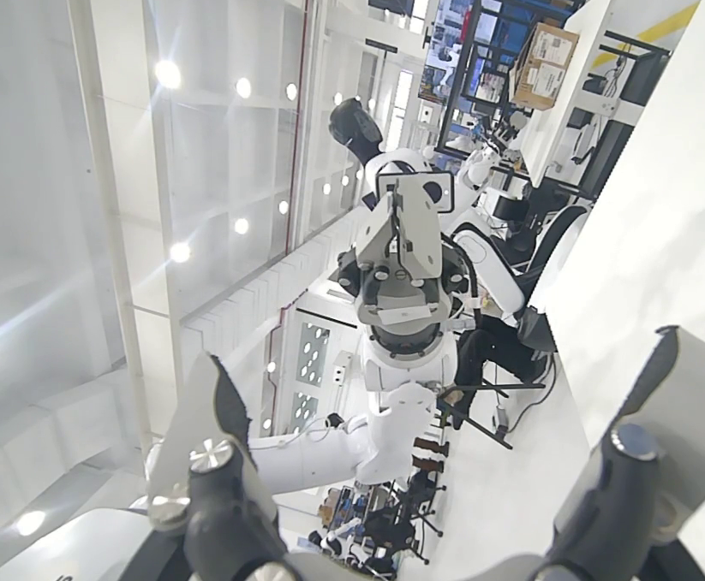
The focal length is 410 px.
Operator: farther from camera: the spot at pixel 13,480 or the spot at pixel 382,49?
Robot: spot at pixel 382,49
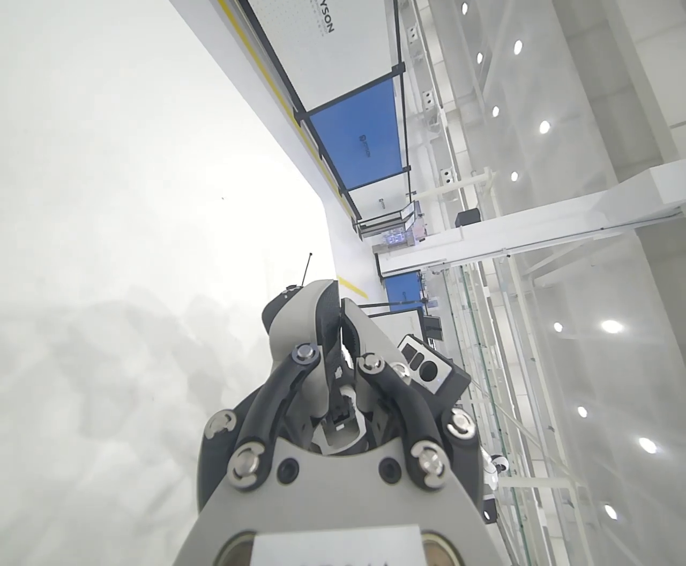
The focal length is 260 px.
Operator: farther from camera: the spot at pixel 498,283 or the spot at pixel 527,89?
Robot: spot at pixel 498,283
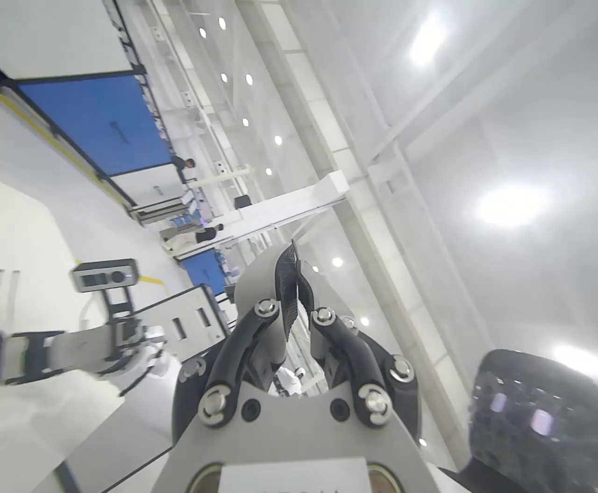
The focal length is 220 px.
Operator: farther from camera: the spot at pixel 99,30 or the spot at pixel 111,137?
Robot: spot at pixel 111,137
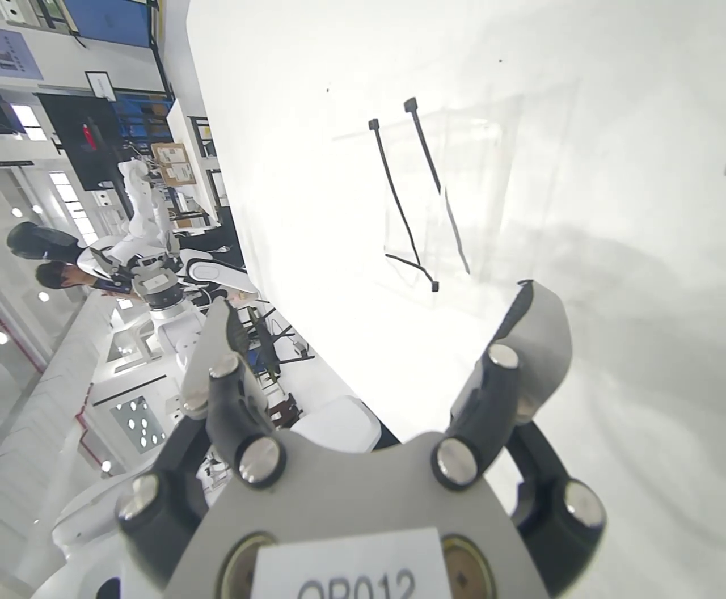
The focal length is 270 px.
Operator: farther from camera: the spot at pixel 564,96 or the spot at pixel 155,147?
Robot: spot at pixel 155,147
